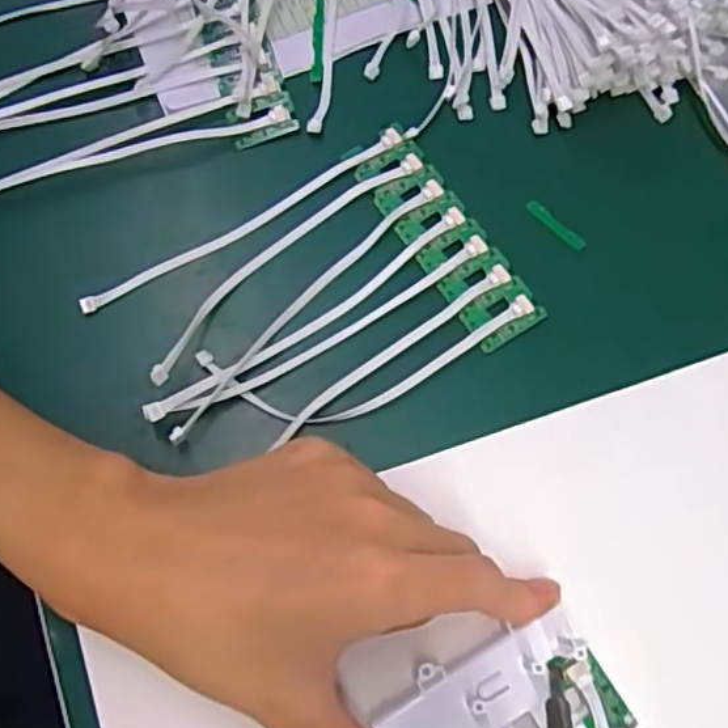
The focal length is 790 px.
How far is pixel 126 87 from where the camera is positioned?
1.178 ft

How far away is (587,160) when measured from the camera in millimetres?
364

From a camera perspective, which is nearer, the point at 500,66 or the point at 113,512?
the point at 113,512

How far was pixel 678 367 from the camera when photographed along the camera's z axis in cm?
34.1

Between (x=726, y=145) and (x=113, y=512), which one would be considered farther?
(x=726, y=145)

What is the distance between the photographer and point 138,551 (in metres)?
0.25

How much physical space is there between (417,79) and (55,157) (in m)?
0.17

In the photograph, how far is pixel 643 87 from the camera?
0.36m

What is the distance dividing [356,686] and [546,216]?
209 millimetres

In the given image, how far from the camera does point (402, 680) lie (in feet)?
1.00

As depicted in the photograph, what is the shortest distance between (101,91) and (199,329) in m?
0.13

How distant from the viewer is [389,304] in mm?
341

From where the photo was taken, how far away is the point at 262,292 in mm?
339

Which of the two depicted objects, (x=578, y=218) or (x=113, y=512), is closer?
(x=113, y=512)

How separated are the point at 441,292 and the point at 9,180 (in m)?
0.20

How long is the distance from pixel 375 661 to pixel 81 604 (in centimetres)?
11.1

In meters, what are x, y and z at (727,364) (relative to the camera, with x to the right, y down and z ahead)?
(0.147, -0.002, 0.343)

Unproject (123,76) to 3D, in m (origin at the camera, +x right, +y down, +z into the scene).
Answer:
(-0.117, -0.140, 0.359)

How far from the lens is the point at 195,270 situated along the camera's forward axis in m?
0.34

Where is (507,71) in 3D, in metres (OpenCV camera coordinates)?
(0.065, -0.137, 0.363)

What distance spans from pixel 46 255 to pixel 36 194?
0.108 feet
